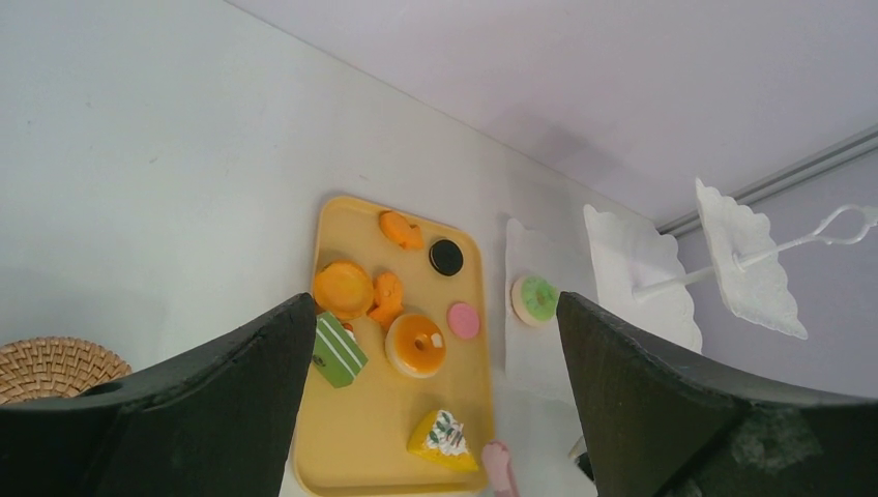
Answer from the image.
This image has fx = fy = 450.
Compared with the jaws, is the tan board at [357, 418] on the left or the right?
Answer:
left
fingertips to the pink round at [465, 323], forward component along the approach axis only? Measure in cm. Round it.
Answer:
20
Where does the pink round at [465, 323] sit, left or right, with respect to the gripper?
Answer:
right
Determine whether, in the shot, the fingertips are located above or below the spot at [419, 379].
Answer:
above
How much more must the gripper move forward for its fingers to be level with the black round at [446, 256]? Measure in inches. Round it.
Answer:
11
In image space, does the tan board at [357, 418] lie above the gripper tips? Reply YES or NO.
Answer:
NO
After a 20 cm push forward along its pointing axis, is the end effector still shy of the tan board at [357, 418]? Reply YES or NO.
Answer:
NO
